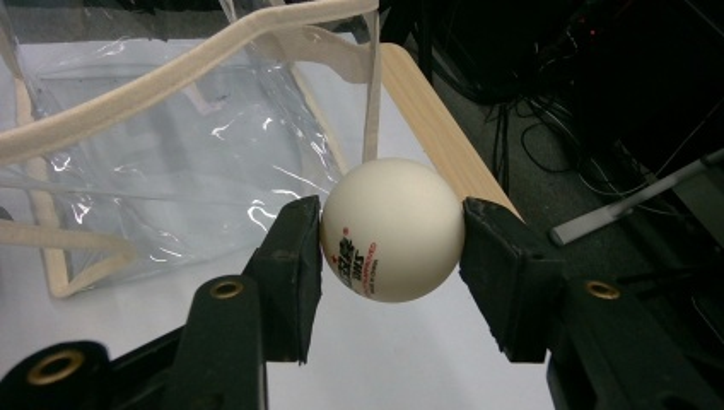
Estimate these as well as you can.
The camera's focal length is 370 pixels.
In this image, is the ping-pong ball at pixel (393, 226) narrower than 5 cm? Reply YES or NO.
YES

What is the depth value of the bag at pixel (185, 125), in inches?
About 13.6 in from the camera.

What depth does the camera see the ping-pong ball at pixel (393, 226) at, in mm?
It's roughly 83 mm from the lens.

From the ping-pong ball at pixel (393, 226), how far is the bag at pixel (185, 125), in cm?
The distance is about 32.4 cm.

